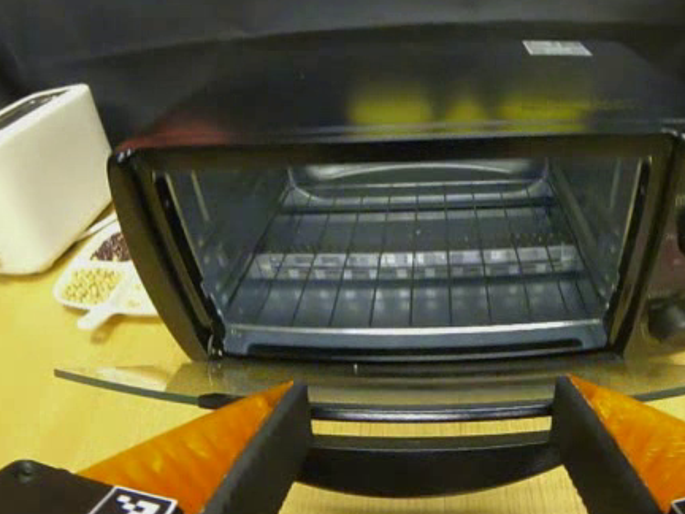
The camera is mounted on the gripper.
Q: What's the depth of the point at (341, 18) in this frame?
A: 53.3 cm.
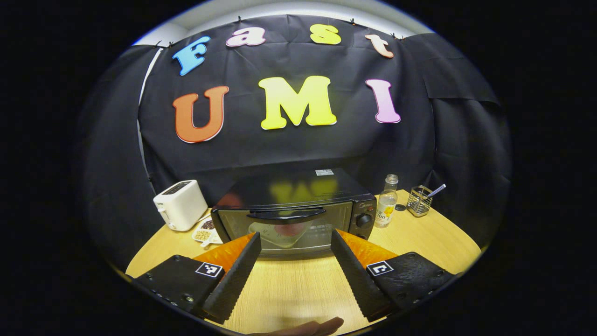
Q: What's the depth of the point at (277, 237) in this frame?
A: 28.6 cm.
